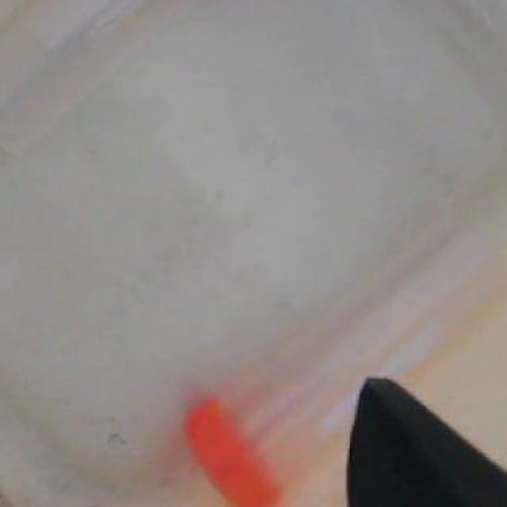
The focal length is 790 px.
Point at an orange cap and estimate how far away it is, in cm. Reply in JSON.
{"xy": [231, 461], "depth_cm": 24.9}
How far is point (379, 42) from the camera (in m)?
0.240
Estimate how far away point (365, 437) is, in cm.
11.2
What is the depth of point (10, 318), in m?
0.243
